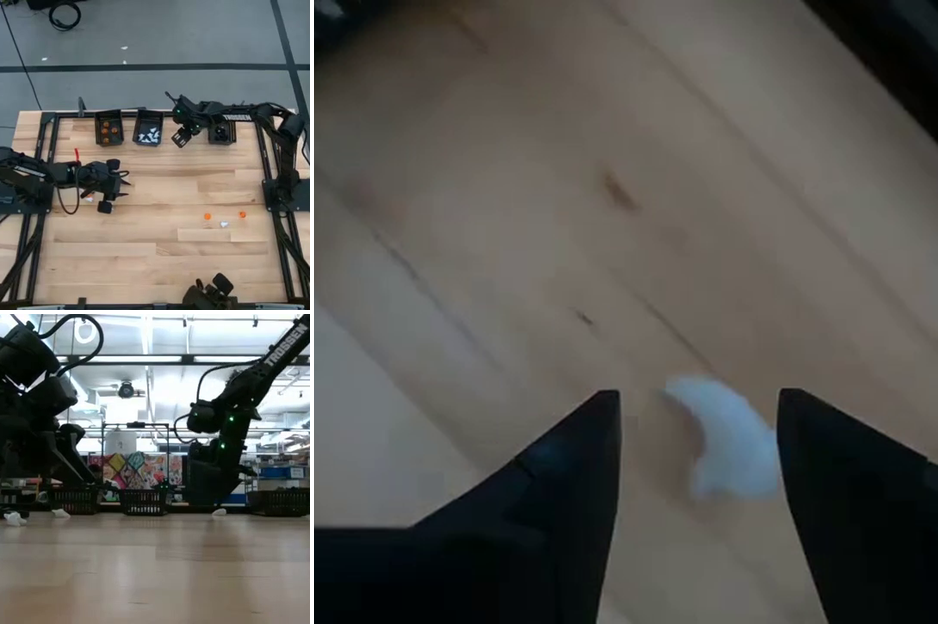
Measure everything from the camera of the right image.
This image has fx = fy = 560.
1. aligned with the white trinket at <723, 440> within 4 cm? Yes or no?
yes
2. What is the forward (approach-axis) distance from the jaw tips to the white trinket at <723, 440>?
1.7 cm or so.
